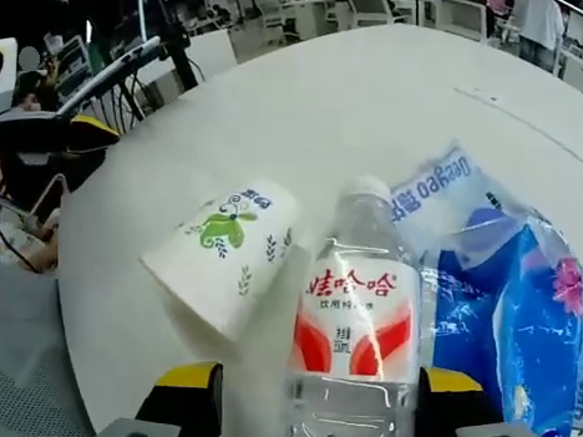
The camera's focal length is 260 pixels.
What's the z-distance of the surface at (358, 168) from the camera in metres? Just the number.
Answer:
0.214
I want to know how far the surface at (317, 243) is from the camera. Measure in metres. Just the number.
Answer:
0.175
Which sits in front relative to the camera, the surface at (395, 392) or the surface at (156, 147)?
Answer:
surface at (395, 392)
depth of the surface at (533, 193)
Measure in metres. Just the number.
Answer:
0.162
